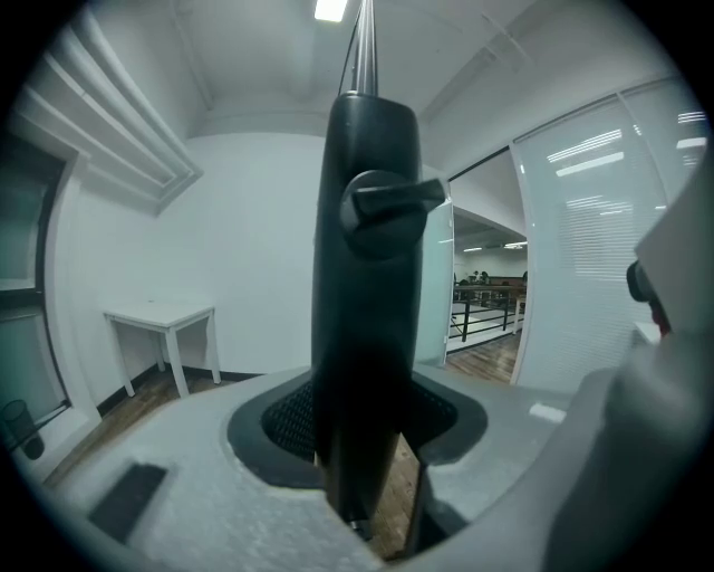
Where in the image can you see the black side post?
(364, 278)

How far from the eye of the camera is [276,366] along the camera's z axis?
1450 millimetres

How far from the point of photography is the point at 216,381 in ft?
4.04

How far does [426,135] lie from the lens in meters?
1.81

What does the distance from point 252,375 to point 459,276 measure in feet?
12.78

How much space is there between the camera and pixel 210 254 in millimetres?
1245

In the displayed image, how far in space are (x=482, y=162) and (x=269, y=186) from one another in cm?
223.4

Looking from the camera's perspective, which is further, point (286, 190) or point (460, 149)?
point (460, 149)

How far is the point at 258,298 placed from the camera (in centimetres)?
138.9

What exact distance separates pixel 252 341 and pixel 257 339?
0.170 feet

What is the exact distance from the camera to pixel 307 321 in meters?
1.51

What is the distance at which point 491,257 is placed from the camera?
134.92 inches

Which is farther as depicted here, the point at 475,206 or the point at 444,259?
the point at 475,206

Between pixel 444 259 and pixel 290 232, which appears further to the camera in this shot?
pixel 444 259

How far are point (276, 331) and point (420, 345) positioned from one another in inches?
60.57

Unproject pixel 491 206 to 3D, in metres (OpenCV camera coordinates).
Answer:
(2.384, -1.383, 2.378)

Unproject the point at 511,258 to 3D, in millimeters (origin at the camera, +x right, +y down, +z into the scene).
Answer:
(3776, -613, 3261)

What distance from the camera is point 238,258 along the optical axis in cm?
132.3
